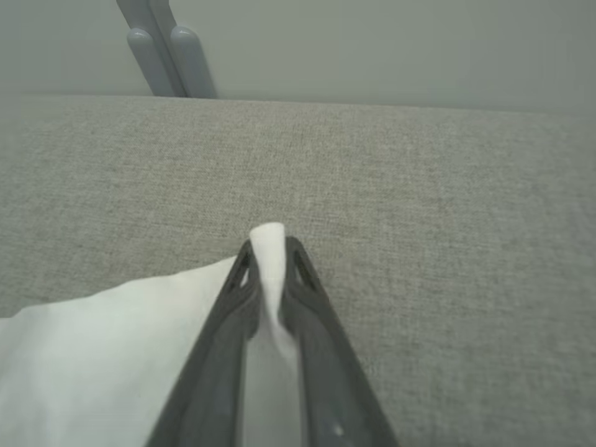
Q: Estimate the true distance between the white sleeve located at x=98, y=348 and pixel x=8, y=177. Answer in inches. Return JSON.
A: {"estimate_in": 4.6}
Q: How much farther from the viewer is pixel x=167, y=226 than the white sleeve located at x=98, y=348, in inches? Return JSON.
A: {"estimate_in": 1.3}
Q: Tell me which of pixel x=505, y=398 and pixel x=8, y=177 sits nearer to the lens. Return JSON.
A: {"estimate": "pixel x=505, y=398"}
Q: Checking: how far is pixel x=167, y=226 from pixel x=366, y=212, in inches? Return JSON.
A: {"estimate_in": 3.4}
Q: Taking depth into account, what's the distance between pixel x=385, y=388 and pixel x=505, y=398, in inches? Return JSON.
A: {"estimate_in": 1.4}
Q: how far away is pixel x=385, y=388 from the camera in this shot
Answer in inches. Return JSON.
A: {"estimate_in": 3.9}
Q: How far is pixel x=59, y=164 from me, looking through this camera, in inches? Return JSON.
A: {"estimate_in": 5.8}
